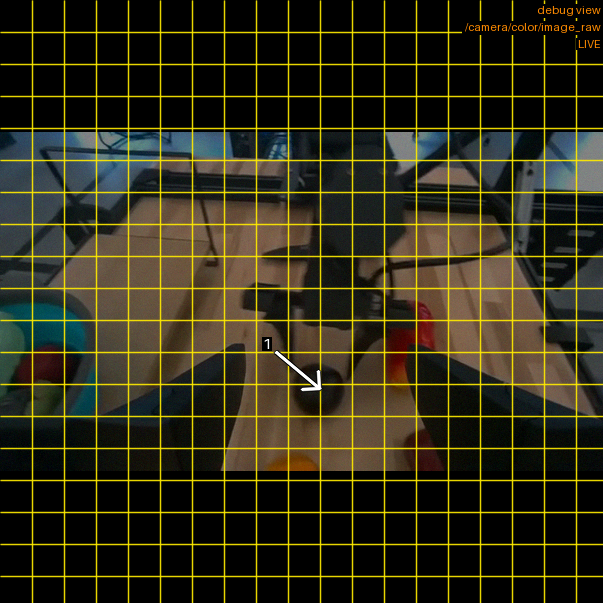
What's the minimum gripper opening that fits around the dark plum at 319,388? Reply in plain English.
5.4 cm, roughly.
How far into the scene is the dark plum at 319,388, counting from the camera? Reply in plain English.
Somewhere near 32.0 cm.
